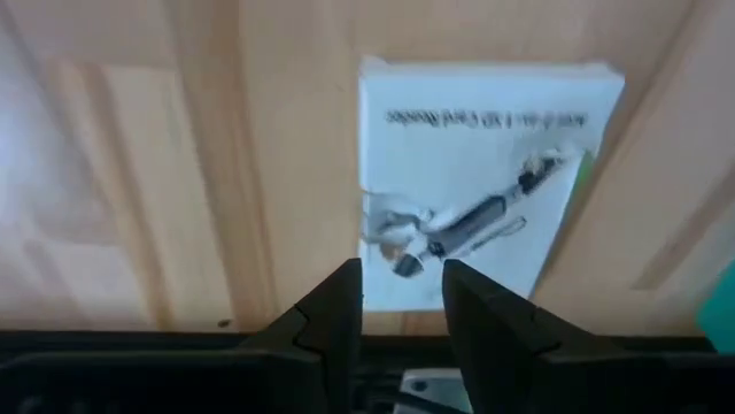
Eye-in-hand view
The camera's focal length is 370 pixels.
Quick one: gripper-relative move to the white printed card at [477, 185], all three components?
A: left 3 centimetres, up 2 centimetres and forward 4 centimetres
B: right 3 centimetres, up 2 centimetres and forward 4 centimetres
B

